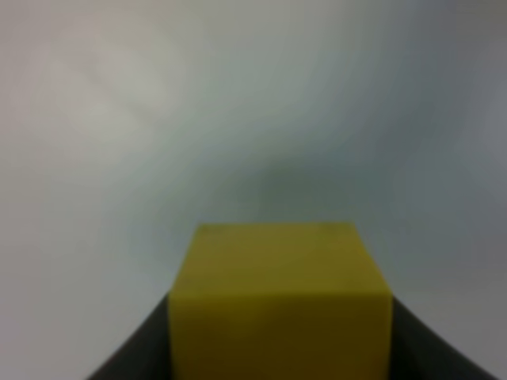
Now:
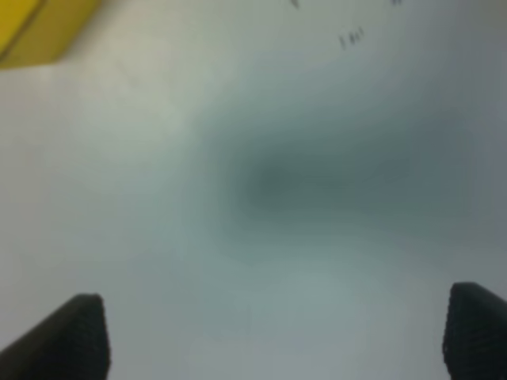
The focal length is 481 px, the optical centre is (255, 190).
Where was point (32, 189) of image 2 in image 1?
out of view
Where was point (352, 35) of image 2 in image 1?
out of view
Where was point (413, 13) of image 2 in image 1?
out of view
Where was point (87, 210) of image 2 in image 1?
out of view
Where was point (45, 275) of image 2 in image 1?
out of view
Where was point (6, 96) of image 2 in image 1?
out of view
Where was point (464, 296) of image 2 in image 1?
on the gripper
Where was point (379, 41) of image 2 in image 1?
out of view
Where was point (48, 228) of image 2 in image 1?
out of view
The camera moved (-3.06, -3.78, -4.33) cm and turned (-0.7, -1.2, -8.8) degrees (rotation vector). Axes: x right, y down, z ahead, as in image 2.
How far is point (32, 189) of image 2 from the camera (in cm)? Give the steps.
Same point in image 1: out of view, so can't triangulate
Estimated depth: about 20.8 cm
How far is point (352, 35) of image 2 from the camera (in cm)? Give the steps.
Same point in image 1: out of view, so can't triangulate
Estimated depth: about 18.6 cm
